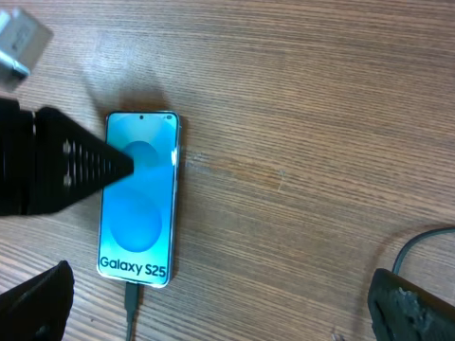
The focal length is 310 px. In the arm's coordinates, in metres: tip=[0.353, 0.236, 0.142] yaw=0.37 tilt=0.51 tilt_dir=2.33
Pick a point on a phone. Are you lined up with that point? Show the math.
Phone: at (139, 198)
Spot straight below the gripper: (262, 221)
Error right in the image: about -0.102 m
Error up in the image: about 0.016 m
Image right, in the arm's axes = (cos(yaw), sin(yaw)) = (cos(0.37), sin(0.37)) = (0.932, 0.362)
Image up, in the arm's axes = (-sin(yaw), cos(yaw)) = (-0.362, 0.932)
Move = error right * image right + error up * image up = -0.102 * (0.932, 0.362) + 0.016 * (-0.362, 0.932) = (-0.101, -0.022) m
Target = tip + move = (0.353, 0.236) + (-0.101, -0.022) = (0.252, 0.214) m
Distance to move = sqrt((-0.101)^2 + (-0.022)^2) = 0.103 m
Lined up (within 0.02 m)? 0.103 >= 0.02, so no
